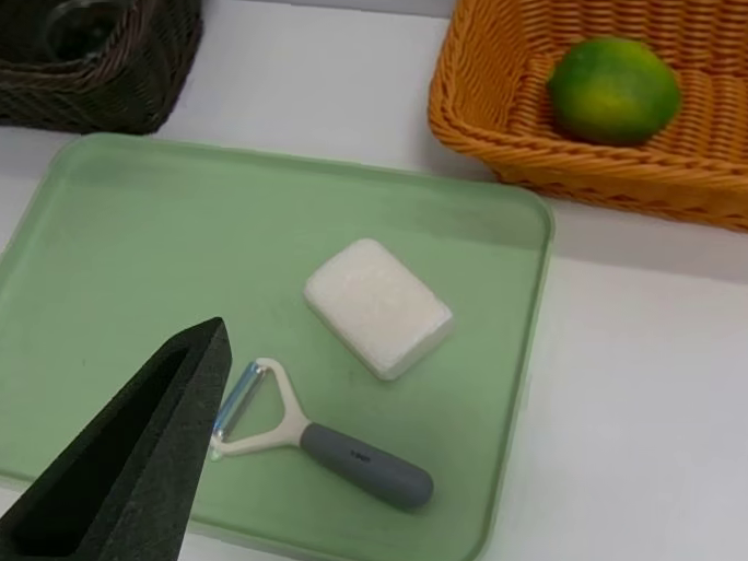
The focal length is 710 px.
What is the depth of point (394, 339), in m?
0.432
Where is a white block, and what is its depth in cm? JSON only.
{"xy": [378, 305], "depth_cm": 44.2}
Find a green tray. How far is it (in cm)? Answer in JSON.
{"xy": [93, 280], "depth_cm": 50.1}
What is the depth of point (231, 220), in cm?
51.0
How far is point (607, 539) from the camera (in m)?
0.400
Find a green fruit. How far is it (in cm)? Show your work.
Location: (614, 89)
Opposite edges: (548, 81), (680, 101)
Apparent size = sqrt((680 - 548)**2 + (101 - 81)**2) = 134 px
Real size ~ 8.4 cm
Distance = focal length * real size / apparent size = 710 * 8.4 / 134 = 44.5 cm
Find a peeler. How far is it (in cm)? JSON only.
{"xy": [320, 442], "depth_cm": 41.9}
